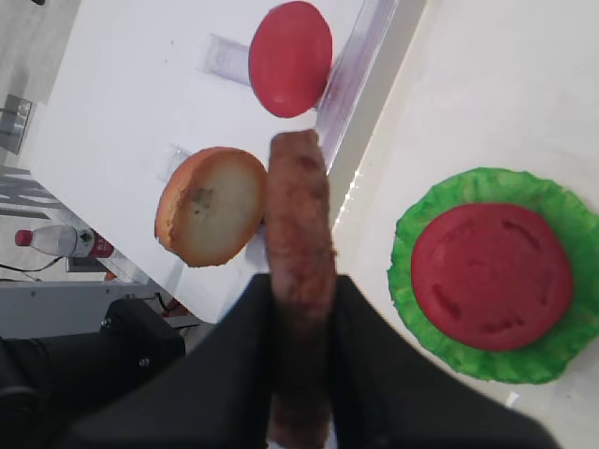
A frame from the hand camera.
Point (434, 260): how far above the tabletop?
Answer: 3.5 cm
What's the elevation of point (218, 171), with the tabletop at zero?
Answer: 7.3 cm
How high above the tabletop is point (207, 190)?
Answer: 7.9 cm
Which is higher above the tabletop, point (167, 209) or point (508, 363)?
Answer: Point (167, 209)
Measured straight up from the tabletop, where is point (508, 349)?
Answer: 3.6 cm
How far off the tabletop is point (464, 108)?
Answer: 0.0 cm
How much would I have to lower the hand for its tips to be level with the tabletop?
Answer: 20.2 cm
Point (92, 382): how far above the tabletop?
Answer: 5.9 cm
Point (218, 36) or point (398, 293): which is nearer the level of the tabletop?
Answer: Point (218, 36)
